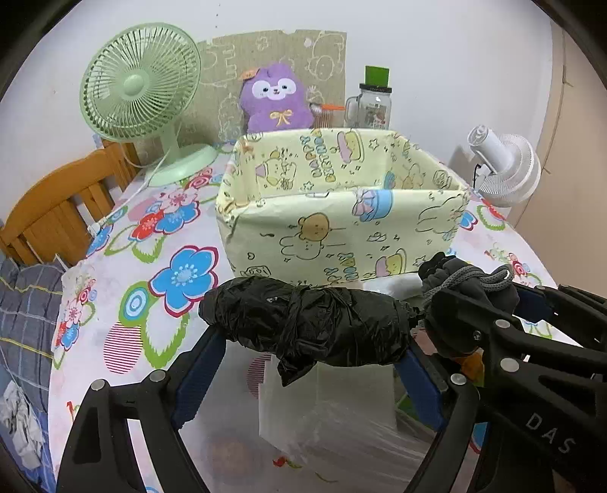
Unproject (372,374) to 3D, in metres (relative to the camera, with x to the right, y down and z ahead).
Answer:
(0.045, 0.074, 0.142)

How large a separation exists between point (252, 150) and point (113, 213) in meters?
0.319

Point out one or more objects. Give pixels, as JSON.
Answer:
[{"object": "clear plastic bag", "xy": [326, 413]}]

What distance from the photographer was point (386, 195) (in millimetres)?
139

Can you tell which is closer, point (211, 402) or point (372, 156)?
point (211, 402)

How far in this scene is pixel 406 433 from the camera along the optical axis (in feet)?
0.370

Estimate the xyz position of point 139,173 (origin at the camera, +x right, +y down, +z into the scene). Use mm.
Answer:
(-420, -230, 442)

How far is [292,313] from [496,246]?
30.7 cm

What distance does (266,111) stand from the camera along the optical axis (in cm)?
38.0

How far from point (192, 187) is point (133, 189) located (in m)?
0.179

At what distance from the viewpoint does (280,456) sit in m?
0.119

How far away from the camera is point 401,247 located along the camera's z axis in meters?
0.179

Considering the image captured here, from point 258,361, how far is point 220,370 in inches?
1.29

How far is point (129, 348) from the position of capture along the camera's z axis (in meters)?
0.167

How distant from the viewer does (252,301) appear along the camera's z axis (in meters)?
0.107

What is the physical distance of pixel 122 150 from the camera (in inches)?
15.02

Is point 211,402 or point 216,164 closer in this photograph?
point 211,402

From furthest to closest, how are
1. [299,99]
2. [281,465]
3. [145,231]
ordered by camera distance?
[299,99] > [145,231] > [281,465]
